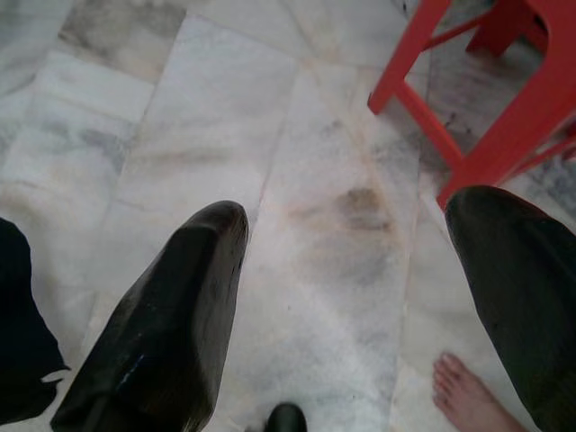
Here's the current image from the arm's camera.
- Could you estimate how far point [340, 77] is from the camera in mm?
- Around 799 millimetres.
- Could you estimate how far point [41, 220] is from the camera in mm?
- Around 716 millimetres.
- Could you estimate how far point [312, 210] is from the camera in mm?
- Around 721 millimetres.
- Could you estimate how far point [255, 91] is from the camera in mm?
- Around 793 millimetres.
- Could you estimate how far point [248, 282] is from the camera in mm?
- Around 680 millimetres.
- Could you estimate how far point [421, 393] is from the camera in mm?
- Around 607 millimetres.
